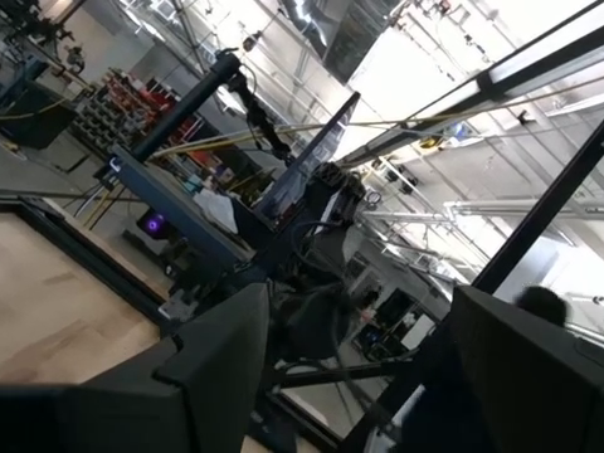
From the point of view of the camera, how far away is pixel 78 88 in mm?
2453

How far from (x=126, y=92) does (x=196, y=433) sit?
113.49 inches

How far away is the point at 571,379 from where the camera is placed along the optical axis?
2.33 inches

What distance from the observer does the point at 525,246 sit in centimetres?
53.4

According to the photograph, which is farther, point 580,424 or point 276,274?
point 276,274

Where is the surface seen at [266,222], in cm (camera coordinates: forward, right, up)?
(82.3, -7.0, 0.9)

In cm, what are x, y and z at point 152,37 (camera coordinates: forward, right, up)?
(279.5, -99.9, 127.4)

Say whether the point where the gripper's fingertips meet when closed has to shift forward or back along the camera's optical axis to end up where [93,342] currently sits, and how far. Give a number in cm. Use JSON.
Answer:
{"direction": "forward", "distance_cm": 33.0}

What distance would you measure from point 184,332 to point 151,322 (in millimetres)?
526

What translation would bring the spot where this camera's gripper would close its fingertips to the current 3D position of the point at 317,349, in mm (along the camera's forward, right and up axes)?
(280, -1, -97)

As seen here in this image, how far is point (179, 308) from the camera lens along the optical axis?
593 millimetres

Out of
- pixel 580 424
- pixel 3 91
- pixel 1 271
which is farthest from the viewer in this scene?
pixel 3 91

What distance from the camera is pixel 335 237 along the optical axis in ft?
1.557

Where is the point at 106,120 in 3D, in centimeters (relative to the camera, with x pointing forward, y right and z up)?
(255.9, -119.4, 65.1)

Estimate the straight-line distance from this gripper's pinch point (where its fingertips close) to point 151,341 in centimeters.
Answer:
47.4

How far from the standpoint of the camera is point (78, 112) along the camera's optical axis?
97.70 inches

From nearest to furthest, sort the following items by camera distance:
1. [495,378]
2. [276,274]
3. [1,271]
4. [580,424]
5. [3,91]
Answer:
[580,424] < [495,378] < [1,271] < [276,274] < [3,91]

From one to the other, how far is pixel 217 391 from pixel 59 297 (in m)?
0.471

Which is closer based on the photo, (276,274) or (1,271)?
(1,271)

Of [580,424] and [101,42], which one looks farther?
[101,42]

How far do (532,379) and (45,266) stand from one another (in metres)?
0.550

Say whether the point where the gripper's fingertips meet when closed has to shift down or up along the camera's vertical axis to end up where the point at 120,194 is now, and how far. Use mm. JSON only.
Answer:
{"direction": "up", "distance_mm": 89}

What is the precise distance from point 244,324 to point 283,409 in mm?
525

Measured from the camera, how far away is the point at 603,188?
1591 millimetres

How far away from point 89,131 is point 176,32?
0.887 metres

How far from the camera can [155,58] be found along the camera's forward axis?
2.812 m

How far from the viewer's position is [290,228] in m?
0.672
